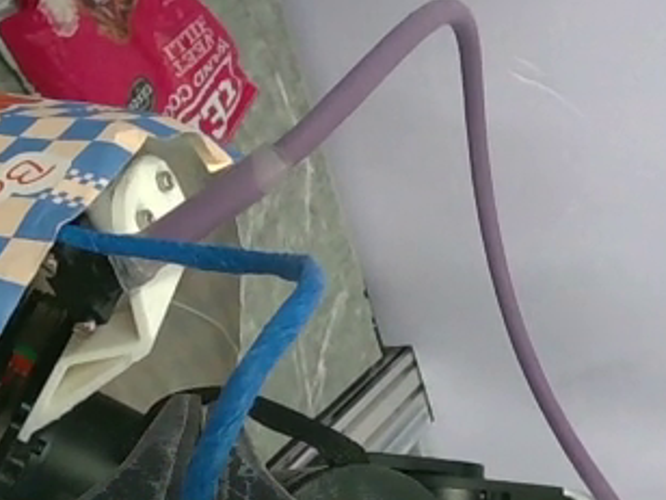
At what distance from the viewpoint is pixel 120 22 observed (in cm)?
57.6

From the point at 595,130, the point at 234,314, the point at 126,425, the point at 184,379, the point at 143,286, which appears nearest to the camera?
the point at 143,286

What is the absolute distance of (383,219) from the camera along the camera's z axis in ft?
2.993

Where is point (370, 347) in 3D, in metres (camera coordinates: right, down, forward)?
(0.038, 0.102, 0.889)

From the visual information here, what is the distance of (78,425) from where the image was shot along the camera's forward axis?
24.3 centimetres

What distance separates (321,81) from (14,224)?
0.715 metres

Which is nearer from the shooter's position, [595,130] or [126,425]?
[126,425]

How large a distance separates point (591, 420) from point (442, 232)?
0.800 ft

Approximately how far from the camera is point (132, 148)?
8.27 inches

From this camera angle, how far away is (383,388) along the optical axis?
89.3cm

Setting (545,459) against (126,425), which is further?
(545,459)

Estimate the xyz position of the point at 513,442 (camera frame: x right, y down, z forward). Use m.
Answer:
(0.194, 0.210, 0.931)

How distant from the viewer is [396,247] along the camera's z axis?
91.6cm

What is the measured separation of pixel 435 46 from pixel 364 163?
0.466 ft

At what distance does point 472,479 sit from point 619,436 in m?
0.637

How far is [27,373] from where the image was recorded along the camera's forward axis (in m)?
0.217

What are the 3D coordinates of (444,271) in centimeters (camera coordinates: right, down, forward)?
(11.4, 2.4, 90.0)

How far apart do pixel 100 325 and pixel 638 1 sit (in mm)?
636

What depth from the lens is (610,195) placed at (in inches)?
31.27

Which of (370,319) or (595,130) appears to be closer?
(595,130)

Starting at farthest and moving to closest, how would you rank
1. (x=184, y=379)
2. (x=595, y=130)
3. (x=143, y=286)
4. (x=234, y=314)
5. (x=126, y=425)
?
(x=595, y=130) > (x=234, y=314) > (x=184, y=379) > (x=126, y=425) > (x=143, y=286)

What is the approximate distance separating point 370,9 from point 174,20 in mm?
276

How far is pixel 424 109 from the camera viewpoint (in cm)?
85.1
